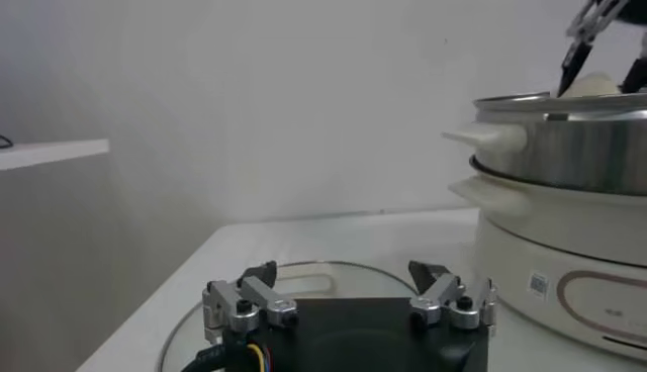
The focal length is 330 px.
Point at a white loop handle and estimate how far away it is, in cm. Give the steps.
Pixel: (495, 198)
Opposite edges: (454, 183), (530, 212)
Size in the image = sqrt((530 - 454)^2 + (212 - 183)^2) = 81 px
True size: about 8.5 cm
Depth = focal length * true size / size in the image = 330 * 8.5 / 81 = 34.6 cm
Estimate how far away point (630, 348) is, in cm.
26.4
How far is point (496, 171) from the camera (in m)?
0.340
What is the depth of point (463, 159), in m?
0.664
